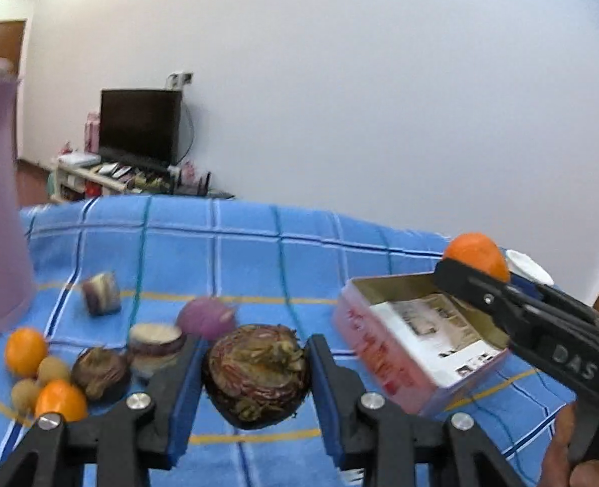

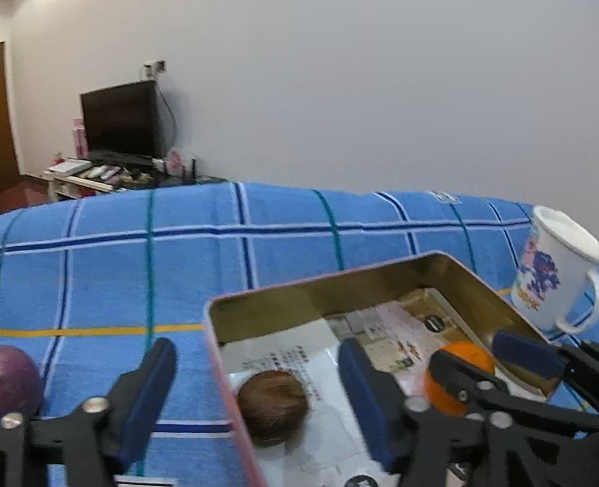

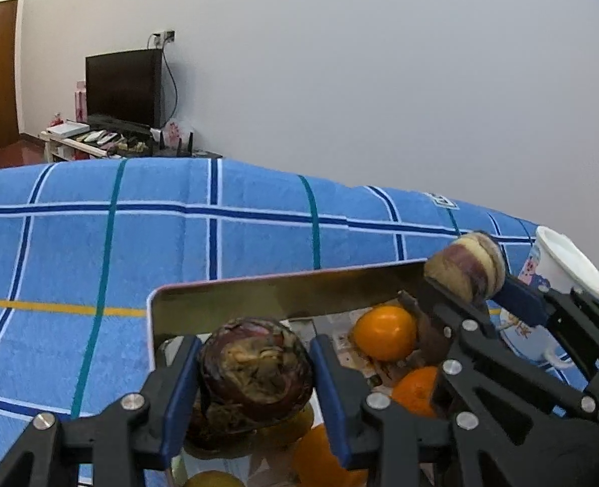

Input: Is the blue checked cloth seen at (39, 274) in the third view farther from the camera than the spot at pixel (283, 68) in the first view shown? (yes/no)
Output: No
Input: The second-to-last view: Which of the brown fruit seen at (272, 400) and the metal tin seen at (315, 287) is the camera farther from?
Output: The metal tin
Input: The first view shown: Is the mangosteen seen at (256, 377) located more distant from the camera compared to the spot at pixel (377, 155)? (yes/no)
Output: No
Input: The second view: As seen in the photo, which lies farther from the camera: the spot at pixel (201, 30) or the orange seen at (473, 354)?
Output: The spot at pixel (201, 30)
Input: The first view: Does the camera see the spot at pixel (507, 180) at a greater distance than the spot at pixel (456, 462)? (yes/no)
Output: Yes
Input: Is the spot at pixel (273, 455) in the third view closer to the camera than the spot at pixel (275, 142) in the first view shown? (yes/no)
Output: Yes
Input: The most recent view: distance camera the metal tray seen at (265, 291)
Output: 0.17 m
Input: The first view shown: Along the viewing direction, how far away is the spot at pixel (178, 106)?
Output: 1.48 m
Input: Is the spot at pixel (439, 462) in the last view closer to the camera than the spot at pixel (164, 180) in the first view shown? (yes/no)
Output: Yes
